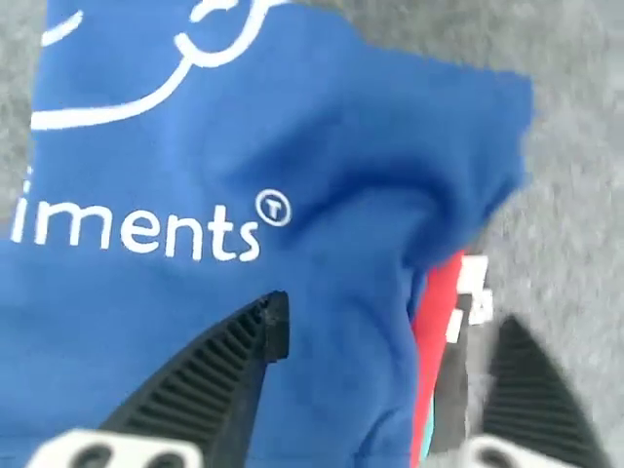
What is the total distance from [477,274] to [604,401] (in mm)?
132

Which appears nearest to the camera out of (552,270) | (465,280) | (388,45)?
(465,280)

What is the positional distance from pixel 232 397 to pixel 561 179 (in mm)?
196

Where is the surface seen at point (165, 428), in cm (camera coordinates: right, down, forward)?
(-2.9, 3.6, 8.2)

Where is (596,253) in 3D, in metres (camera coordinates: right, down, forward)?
(0.140, 0.009, 0.225)

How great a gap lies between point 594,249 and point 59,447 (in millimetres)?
240

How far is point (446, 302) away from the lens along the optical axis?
16.9cm

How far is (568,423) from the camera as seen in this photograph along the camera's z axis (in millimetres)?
85

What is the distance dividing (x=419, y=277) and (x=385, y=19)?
0.12 metres

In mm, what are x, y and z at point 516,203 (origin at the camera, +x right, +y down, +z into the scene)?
(96, -15, 217)

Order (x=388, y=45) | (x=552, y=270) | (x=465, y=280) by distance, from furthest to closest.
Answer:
(x=552, y=270), (x=388, y=45), (x=465, y=280)

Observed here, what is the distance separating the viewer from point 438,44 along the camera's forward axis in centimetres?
20.1

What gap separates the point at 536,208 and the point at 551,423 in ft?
0.51

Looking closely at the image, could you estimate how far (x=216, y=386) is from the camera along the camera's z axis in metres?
0.09

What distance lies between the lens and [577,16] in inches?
8.15

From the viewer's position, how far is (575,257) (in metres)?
0.23

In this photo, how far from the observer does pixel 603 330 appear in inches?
9.13

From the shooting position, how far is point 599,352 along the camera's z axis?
0.766 feet

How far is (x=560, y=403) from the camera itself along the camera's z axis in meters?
0.09

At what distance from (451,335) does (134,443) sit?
0.482ft

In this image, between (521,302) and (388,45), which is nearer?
(388,45)

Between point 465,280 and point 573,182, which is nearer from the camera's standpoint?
point 465,280

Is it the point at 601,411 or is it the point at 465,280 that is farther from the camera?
the point at 601,411
